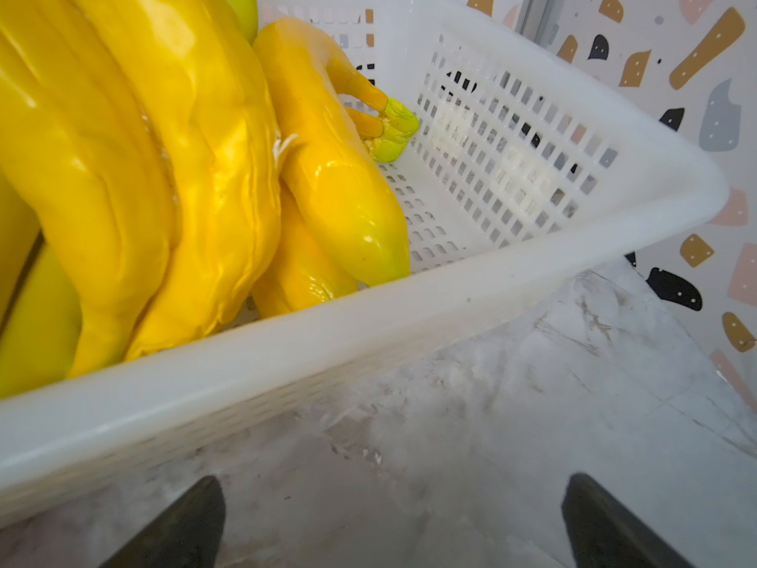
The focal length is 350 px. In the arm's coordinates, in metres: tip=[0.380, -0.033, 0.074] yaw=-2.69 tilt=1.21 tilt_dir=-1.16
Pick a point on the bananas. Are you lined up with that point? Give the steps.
Bananas: pixel (121, 162)
Where the gripper would land if lowered straight down: (381, 538)
Offset right in the image ≈ -0.075 m
Offset up in the image ≈ 0.053 m
Image right, in the arm's axes = (cos(yaw), sin(yaw)) = (cos(-2.69), sin(-2.69)) = (-0.900, -0.436)
Image up, in the arm's axes = (-sin(yaw), cos(yaw)) = (0.436, -0.900)
Move = offset right × image right + offset up × image up = -0.075 × (-0.900, -0.436) + 0.053 × (0.436, -0.900) = (0.091, -0.015) m
Goal = tip + move = (0.380, -0.033) + (0.091, -0.015) = (0.471, -0.048) m
Length of the move = √(0.091² + (-0.015)²) = 0.092 m
Lined up (within 0.02 m)? 0.092 ≥ 0.02, so no
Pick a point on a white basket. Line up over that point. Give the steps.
White basket: pixel (444, 303)
Where the gripper would land if lowered straight down: (381, 538)
Offset right in the image ≈ 0.005 m
Offset up in the image ≈ 0.024 m
Image right, in the arm's axes = (cos(yaw), sin(yaw)) = (cos(-2.69), sin(-2.69)) = (-0.900, -0.436)
Image up, in the arm's axes = (-sin(yaw), cos(yaw)) = (0.436, -0.900)
Move = offset right × image right + offset up × image up = 0.005 × (-0.900, -0.436) + 0.024 × (0.436, -0.900) = (0.006, -0.024) m
Goal = tip + move = (0.380, -0.033) + (0.006, -0.024) = (0.386, -0.057) m
Length of the move = √(0.006² + (-0.024)²) = 0.025 m
Lined up to begin with (within 0.02 m)? 0.025 ≥ 0.02, so no
